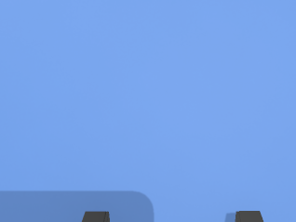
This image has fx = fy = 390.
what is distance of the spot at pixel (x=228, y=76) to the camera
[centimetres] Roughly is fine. about 14 cm
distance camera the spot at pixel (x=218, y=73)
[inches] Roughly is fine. about 6 in
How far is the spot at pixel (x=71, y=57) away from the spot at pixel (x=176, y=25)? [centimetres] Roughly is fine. about 4 cm
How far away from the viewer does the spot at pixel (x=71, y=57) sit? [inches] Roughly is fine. about 6 in
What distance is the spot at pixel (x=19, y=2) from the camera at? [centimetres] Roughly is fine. about 15 cm
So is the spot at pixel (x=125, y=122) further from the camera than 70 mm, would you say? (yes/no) yes
